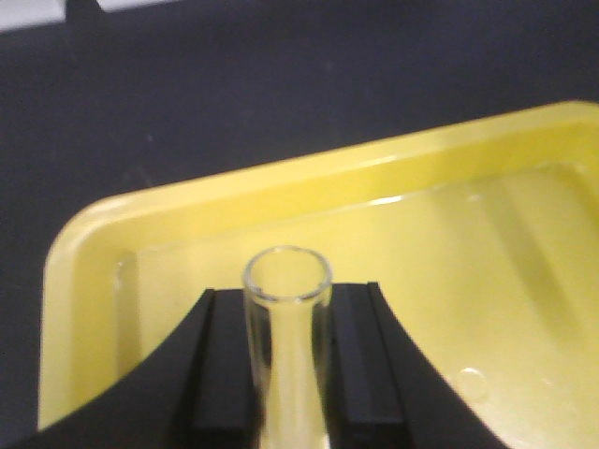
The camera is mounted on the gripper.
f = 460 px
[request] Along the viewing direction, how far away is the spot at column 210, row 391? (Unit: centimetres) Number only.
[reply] 7.8
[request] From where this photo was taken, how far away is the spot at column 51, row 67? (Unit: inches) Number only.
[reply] 13.7
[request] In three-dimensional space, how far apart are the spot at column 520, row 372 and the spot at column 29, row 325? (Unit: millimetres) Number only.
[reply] 257
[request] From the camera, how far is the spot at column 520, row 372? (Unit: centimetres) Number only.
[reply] 23.1
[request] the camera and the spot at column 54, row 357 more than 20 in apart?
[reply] No
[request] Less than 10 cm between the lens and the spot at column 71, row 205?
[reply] No
